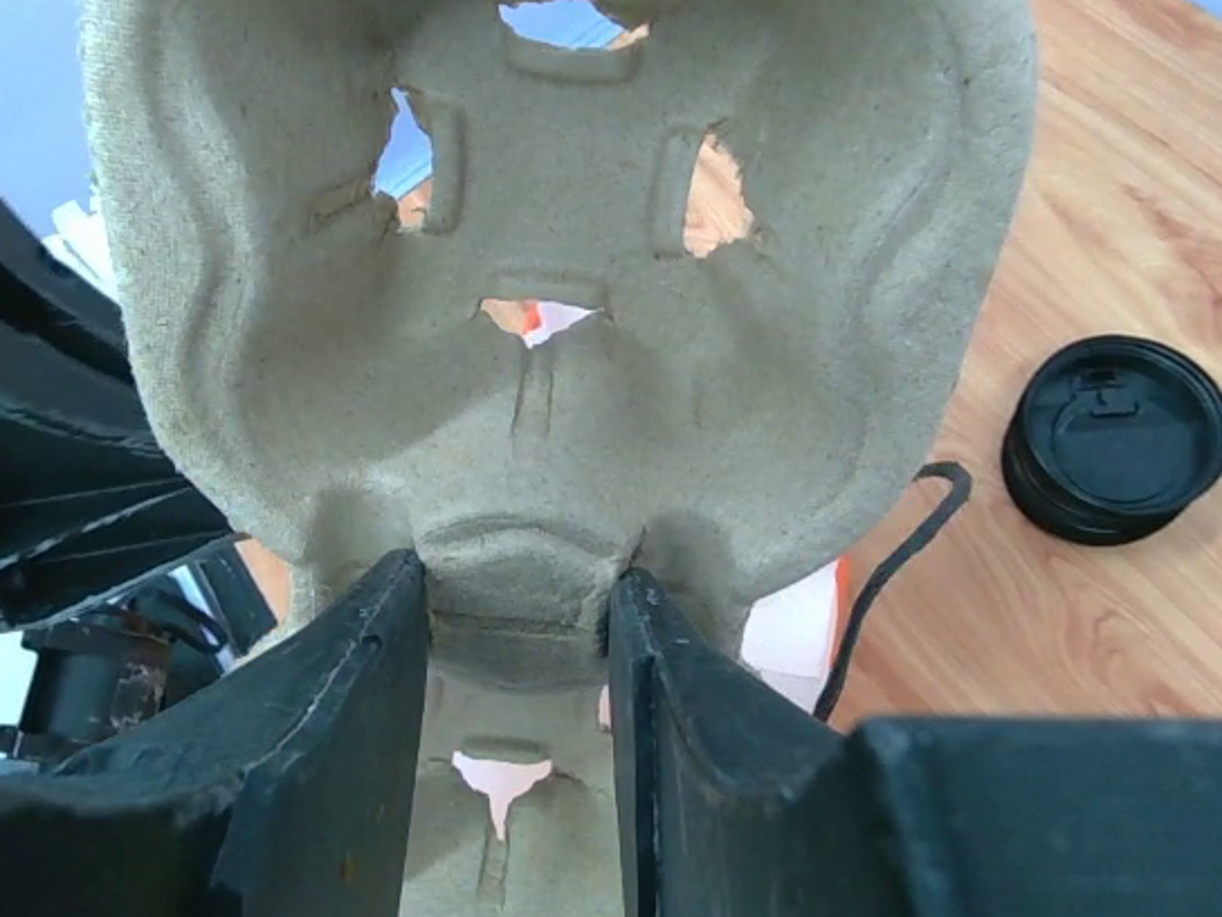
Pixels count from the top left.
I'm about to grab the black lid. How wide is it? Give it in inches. 4.2 inches.
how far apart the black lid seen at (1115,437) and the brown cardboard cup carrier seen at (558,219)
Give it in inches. 16.4 inches.
